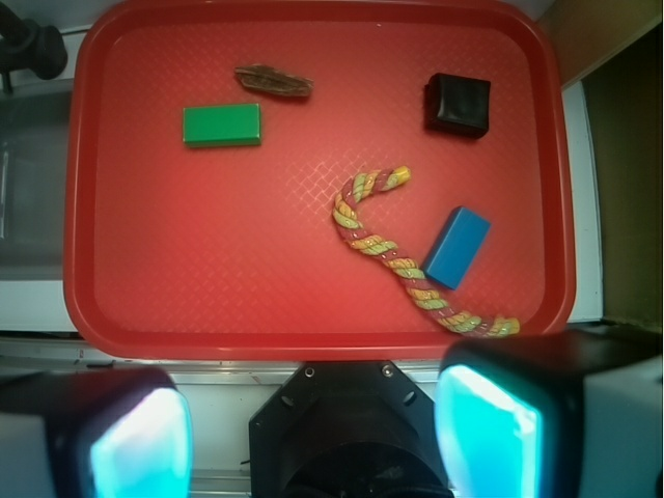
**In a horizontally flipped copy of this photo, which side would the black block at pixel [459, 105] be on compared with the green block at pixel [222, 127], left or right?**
Left

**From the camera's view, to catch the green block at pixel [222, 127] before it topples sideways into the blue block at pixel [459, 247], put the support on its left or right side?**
Right

